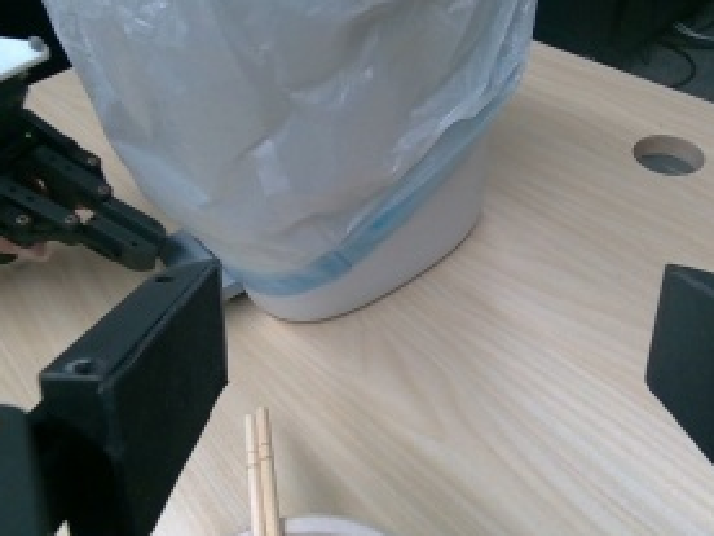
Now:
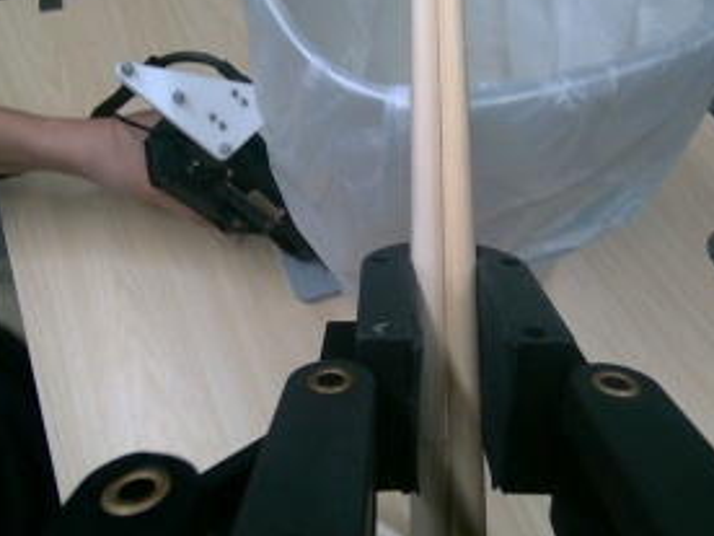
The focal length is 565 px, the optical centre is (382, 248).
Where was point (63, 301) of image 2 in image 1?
out of view
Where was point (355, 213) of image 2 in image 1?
[170, 72]
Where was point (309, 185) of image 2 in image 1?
[124, 85]
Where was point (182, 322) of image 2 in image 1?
hidden
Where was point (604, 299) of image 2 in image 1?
[547, 229]
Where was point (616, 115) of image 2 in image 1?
out of view
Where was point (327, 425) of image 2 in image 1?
on the gripper
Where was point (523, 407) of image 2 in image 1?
on the gripper
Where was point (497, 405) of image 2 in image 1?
on the gripper
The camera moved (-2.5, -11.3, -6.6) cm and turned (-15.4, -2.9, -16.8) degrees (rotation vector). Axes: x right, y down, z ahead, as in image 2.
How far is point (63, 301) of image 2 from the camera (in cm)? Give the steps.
In image 1: out of view, so can't triangulate
Estimated depth ~ 40.9 cm
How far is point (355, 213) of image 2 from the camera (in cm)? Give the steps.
In image 1: (170, 72)
Lens distortion: small
With the camera's turn undone = (170, 72) rotated by (15.4, 2.9, 16.8) degrees = (264, -169)
Shift in y = -169 - 213 = -382 px
Pixels from centre = -169 - 248 = -417 px
Depth = (focal length * move down - pixels from centre * move ahead) / shift = (565 * (-11.3) - (-417) * (-6.6)) / (-382) = (-6384.5 - 2752.2) / (-382) = -9136.7 / (-382) = 23.9 cm
